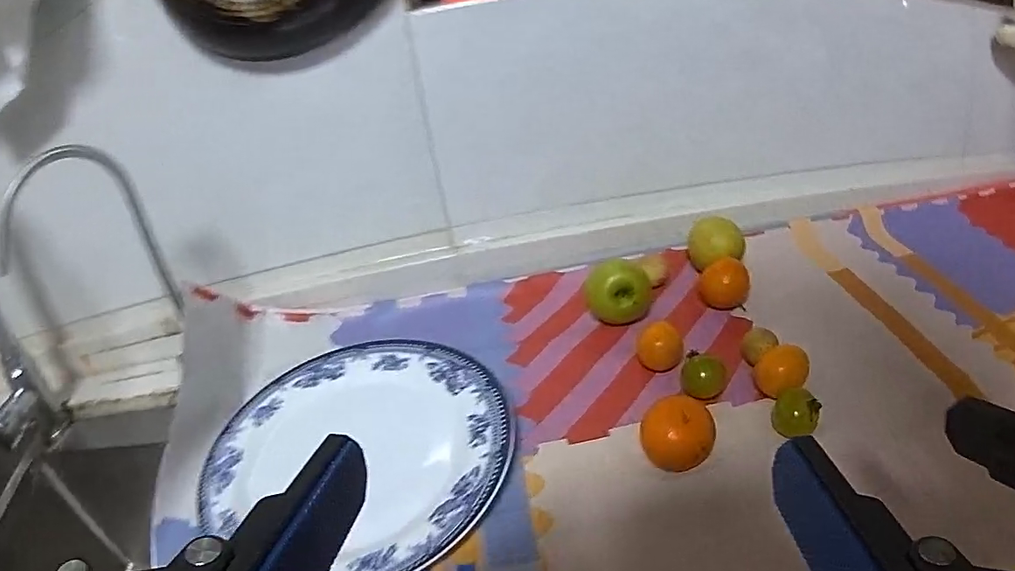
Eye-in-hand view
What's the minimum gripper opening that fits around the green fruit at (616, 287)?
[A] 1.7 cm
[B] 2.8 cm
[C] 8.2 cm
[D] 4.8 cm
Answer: D
